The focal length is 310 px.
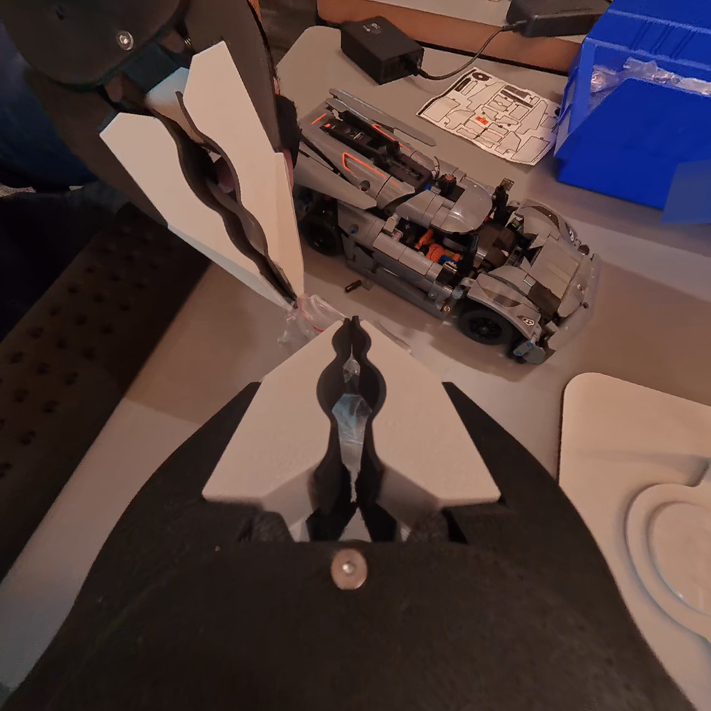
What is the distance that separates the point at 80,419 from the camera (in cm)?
21.7

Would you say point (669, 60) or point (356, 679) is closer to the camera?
point (356, 679)

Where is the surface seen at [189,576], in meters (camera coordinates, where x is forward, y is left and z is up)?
(0.048, 0.026, -0.034)

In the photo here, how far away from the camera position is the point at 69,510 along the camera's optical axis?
0.207m

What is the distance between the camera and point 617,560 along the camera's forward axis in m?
0.206

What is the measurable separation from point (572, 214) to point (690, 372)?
186mm

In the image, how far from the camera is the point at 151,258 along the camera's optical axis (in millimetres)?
265

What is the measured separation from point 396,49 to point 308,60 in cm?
12.4

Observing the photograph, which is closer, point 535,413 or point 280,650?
point 280,650

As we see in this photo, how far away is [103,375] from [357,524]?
0.692 ft

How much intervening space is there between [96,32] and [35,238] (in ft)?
1.218

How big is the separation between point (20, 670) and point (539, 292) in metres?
0.396

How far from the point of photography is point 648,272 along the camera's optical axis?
30.7 centimetres

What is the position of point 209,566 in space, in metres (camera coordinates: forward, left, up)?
(0.050, 0.023, -0.033)

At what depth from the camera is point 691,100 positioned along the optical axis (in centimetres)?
25.3

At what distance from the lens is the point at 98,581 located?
0.168ft

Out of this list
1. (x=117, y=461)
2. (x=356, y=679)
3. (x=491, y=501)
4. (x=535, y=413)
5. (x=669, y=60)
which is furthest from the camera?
(x=669, y=60)

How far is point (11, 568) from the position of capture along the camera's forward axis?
193 mm

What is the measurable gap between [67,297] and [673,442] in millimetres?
481

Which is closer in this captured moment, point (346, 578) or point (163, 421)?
point (346, 578)

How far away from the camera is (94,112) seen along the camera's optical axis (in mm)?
123

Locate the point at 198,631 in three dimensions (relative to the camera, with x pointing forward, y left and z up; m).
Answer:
(0.043, 0.021, -0.038)

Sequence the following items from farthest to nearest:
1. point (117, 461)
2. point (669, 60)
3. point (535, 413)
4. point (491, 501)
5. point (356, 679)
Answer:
point (669, 60), point (535, 413), point (117, 461), point (491, 501), point (356, 679)
